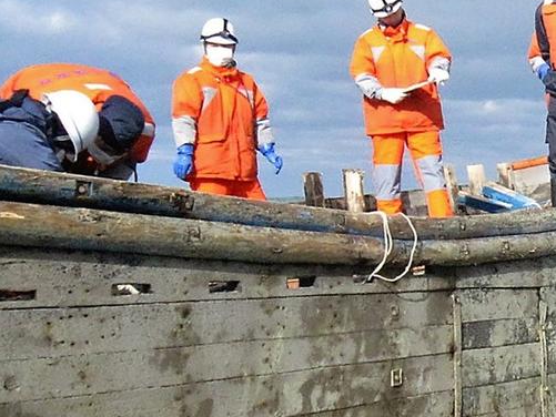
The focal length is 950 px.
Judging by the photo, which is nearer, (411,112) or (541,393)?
(541,393)

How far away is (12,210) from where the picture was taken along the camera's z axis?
335cm

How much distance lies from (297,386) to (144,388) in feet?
2.95

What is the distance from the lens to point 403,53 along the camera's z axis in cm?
721

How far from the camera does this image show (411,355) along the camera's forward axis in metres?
5.01

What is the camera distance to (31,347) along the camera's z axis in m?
3.49

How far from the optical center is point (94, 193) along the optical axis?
362 centimetres

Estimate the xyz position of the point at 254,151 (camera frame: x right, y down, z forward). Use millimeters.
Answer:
(-174, -425, 7058)

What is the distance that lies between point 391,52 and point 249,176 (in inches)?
57.3

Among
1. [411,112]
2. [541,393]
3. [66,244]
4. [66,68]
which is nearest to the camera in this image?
[66,244]

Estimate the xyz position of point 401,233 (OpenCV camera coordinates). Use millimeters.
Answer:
(635, 129, 4904)

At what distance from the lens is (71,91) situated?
14.8ft

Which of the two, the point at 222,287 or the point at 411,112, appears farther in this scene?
the point at 411,112

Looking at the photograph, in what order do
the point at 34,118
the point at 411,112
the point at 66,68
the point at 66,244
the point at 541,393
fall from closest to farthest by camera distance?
the point at 66,244 < the point at 34,118 < the point at 66,68 < the point at 541,393 < the point at 411,112

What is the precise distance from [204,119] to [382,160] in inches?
55.4

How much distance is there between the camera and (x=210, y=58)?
6.84m

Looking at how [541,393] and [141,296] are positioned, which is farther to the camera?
[541,393]

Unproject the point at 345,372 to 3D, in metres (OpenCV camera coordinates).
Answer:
(0.33, 0.81, 4.67)

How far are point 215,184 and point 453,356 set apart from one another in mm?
2310

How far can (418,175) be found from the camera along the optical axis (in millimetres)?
7165

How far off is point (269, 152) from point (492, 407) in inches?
103

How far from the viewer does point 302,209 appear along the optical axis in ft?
14.7

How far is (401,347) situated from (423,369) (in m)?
0.24
